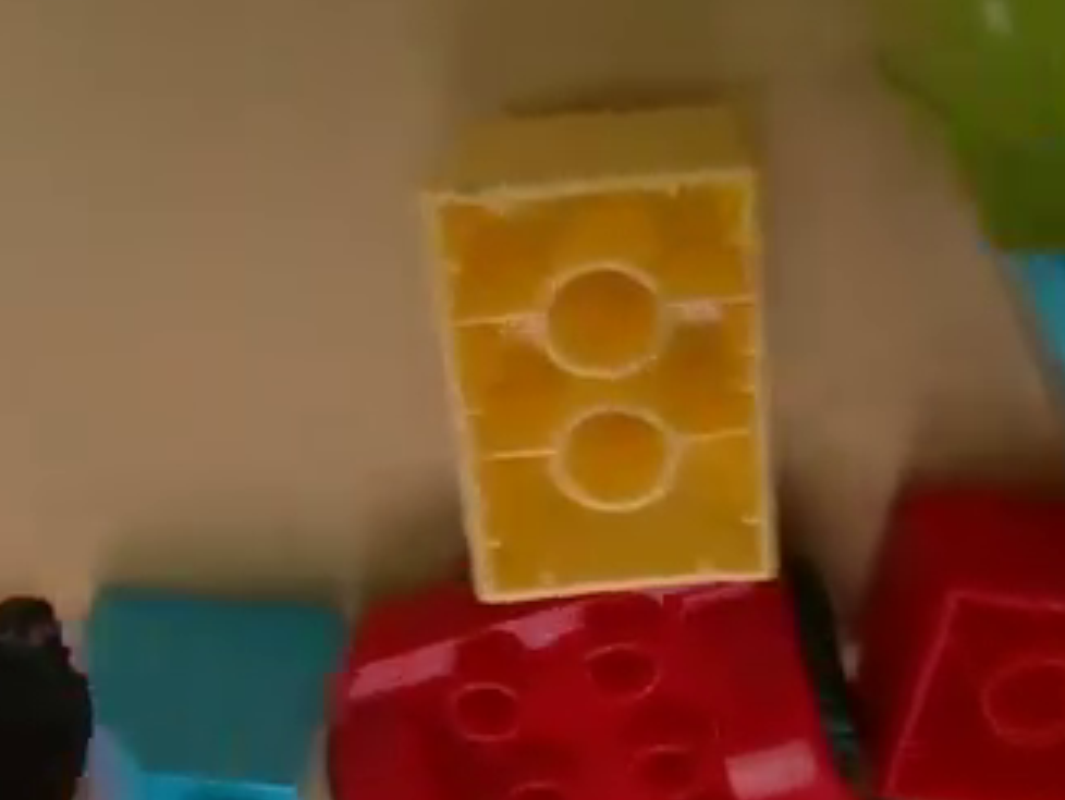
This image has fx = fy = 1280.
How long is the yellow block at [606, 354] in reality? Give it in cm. 5.1 cm
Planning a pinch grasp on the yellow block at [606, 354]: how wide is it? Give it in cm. 3.2 cm
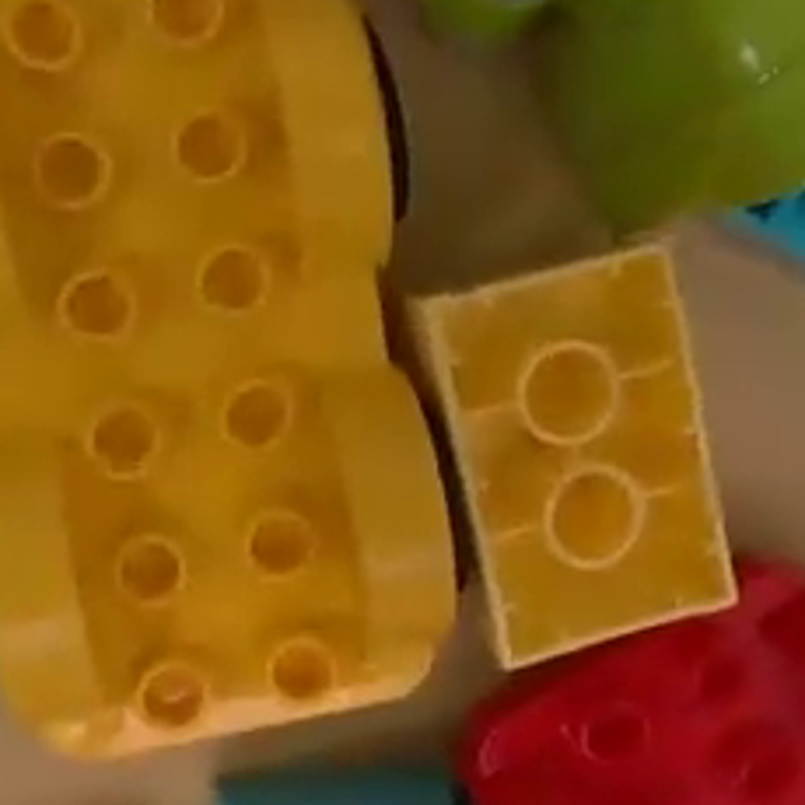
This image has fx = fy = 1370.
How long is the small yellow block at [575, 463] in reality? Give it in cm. 4.7 cm
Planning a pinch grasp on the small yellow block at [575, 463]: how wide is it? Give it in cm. 3.1 cm
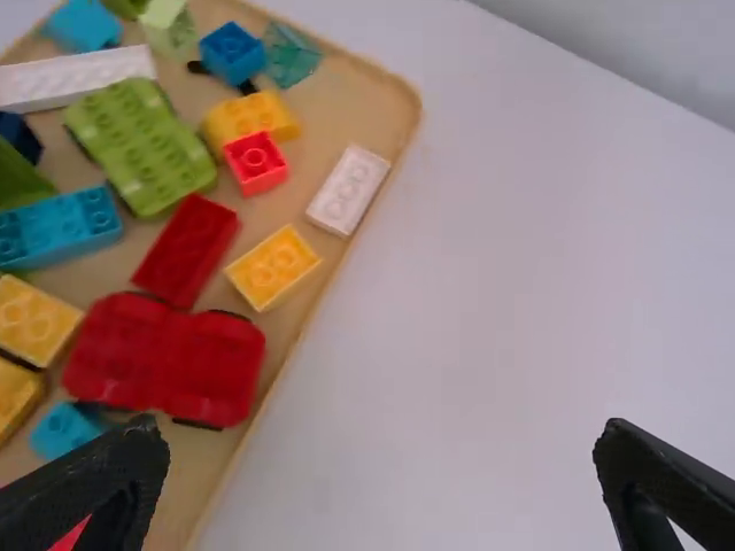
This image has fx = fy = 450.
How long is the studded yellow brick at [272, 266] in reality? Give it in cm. 4.8 cm
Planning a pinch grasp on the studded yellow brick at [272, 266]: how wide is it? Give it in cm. 3.3 cm
